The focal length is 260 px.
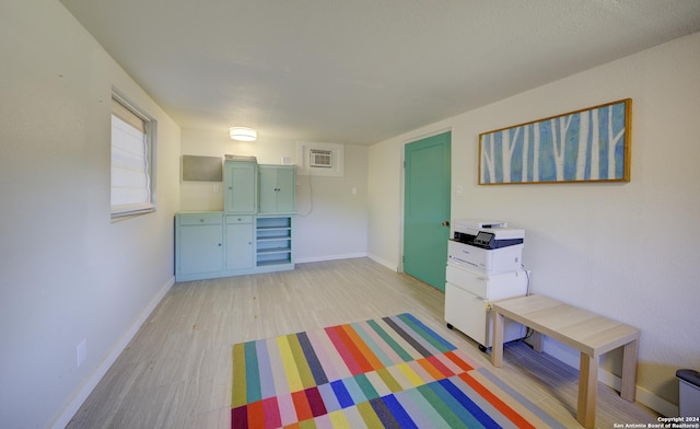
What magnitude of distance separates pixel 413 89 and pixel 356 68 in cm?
64

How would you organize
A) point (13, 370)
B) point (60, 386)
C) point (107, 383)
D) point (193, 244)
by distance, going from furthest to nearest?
1. point (193, 244)
2. point (107, 383)
3. point (60, 386)
4. point (13, 370)

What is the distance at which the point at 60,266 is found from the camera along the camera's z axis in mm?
1337

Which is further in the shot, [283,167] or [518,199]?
[283,167]

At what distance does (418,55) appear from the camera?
1.73 meters

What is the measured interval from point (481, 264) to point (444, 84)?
4.97 feet

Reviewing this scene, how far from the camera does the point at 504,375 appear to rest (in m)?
1.81

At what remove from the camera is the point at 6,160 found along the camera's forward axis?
3.36 feet

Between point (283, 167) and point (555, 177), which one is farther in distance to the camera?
point (283, 167)

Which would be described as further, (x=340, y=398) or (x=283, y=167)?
(x=283, y=167)

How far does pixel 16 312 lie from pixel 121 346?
1.17 metres

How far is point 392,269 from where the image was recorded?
14.1ft

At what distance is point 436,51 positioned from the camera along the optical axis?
169 centimetres

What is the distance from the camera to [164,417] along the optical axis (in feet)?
4.66

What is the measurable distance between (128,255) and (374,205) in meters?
3.61

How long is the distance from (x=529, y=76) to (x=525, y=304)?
174 cm

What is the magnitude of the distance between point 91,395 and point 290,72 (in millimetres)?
2487

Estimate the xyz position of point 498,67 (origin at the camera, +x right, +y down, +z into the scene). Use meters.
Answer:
(1.06, -1.06, 1.86)

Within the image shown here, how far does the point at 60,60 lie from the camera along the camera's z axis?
1.32 m

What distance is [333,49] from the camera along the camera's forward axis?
1685mm

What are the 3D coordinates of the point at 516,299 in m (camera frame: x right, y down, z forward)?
(1.31, 0.67, 2.04)

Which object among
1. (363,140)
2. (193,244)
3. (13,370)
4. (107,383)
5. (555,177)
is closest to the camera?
(13,370)

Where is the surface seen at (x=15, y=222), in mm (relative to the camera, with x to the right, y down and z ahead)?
(-1385, 34, 1075)
